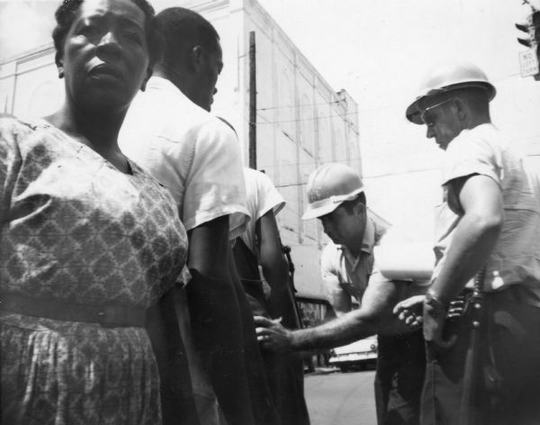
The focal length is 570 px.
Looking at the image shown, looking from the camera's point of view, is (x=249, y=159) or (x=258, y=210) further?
(x=249, y=159)

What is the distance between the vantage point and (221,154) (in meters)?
1.40

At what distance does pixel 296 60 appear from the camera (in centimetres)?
695

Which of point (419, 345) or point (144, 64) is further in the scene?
point (419, 345)

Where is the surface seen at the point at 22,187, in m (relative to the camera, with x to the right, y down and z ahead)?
(-0.42, -0.04, 0.97)

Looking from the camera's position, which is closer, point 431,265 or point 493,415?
point 493,415

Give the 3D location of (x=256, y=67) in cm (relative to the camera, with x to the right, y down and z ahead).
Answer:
(-18, -203, 803)

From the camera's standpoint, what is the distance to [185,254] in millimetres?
1210

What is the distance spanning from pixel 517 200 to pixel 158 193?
38.1 inches

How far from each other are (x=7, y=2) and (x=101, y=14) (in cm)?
31

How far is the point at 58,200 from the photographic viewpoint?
3.22 feet

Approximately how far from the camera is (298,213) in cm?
892

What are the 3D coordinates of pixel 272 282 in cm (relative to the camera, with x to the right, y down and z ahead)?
(1, 26, 216)

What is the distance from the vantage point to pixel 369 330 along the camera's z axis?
81.7 inches

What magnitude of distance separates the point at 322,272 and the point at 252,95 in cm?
494

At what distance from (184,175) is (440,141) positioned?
0.84m

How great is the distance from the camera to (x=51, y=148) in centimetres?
104

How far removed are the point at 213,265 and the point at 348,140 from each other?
3.81m

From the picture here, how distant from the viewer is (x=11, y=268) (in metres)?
0.95

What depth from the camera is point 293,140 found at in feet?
25.7

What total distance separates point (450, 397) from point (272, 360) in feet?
1.77

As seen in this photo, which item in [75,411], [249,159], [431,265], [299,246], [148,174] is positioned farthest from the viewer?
[299,246]

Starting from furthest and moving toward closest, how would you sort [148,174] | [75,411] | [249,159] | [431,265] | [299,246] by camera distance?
[299,246] → [249,159] → [431,265] → [148,174] → [75,411]
